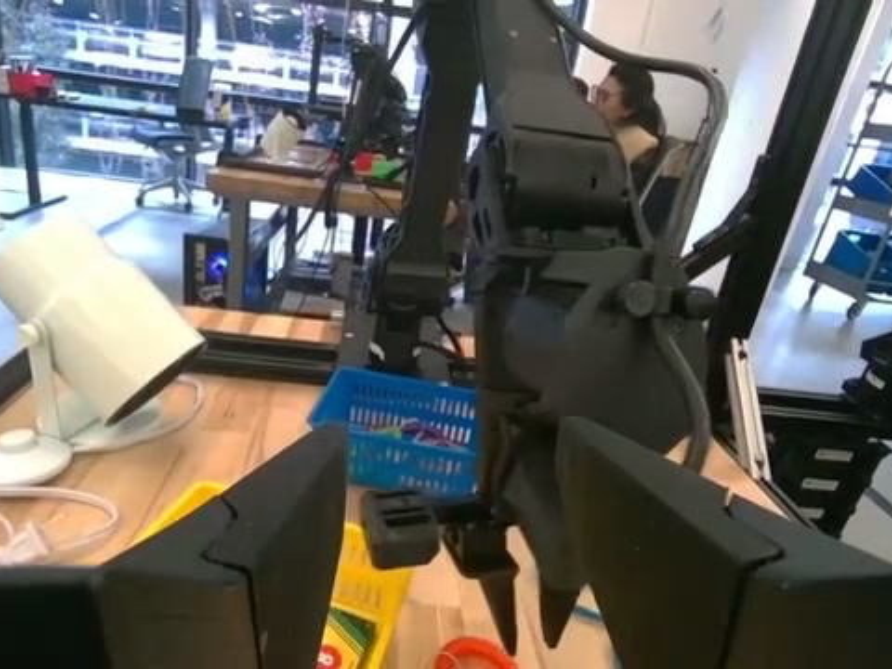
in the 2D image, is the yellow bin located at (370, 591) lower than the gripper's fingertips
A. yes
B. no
A. yes
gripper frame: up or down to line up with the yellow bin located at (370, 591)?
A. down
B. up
A. down
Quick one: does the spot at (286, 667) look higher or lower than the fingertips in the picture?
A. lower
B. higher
A. lower
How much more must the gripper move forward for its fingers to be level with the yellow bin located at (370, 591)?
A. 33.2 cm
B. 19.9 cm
B. 19.9 cm
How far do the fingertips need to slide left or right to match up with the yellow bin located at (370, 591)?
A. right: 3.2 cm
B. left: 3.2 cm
B. left: 3.2 cm
